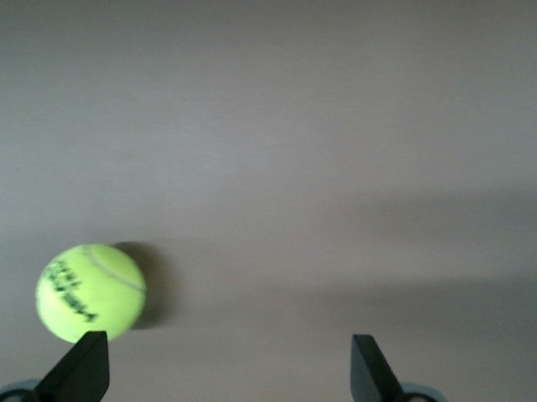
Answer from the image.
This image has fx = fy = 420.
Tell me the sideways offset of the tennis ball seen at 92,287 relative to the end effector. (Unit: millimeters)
98 millimeters left.
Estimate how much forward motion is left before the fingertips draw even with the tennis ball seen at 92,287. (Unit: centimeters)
About 10.7 centimeters, forward only.
